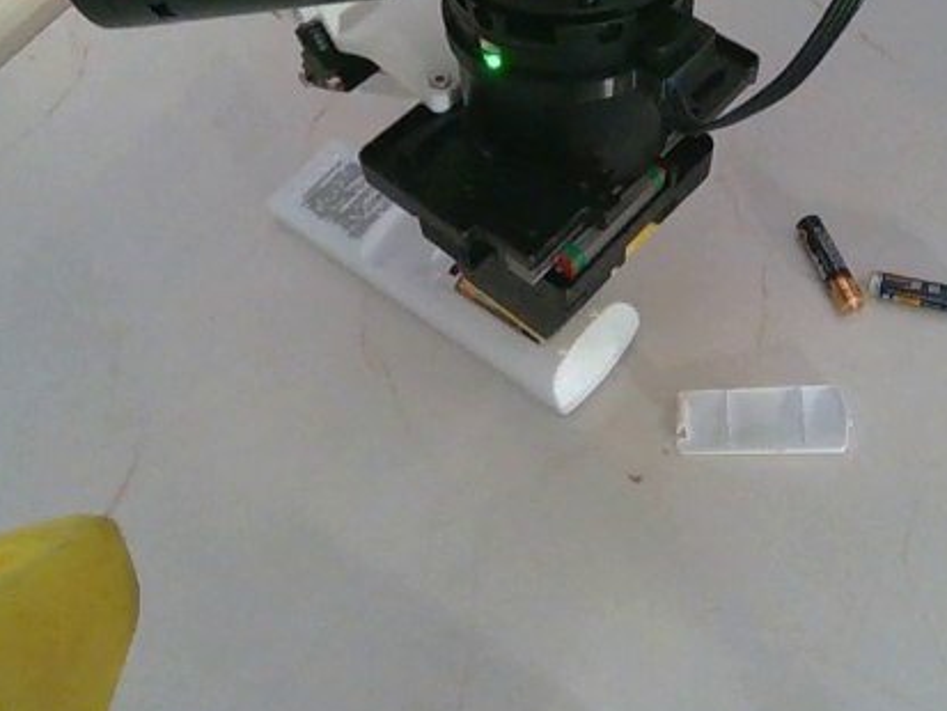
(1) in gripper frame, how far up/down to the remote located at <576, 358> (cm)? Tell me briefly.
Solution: You'd move 11.7 cm down.
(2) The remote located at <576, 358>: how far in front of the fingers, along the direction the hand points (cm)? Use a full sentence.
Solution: Along the tool axis, the remote located at <576, 358> sits beyond the tool tip by 20.9 cm.
